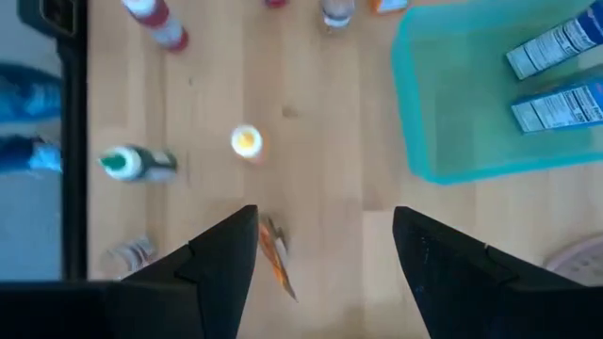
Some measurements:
- range the spot at pixel (x=423, y=97) to the spot at pixel (x=296, y=134) (metres): 0.163
- the spot at pixel (x=428, y=272) depth from viewpoint (metres): 0.083
- distance from camera to the spot at pixel (x=268, y=76) (metres): 0.373
- the spot at pixel (x=296, y=134) distance from viewpoint (metres): 0.371
- the spot at pixel (x=423, y=97) distance from lens (metres): 0.376
- distance camera to the spot at pixel (x=343, y=228) (metres): 0.369
- 3D distance between the spot at pixel (x=343, y=228) and the spot at pixel (x=428, y=272) (metres): 0.290
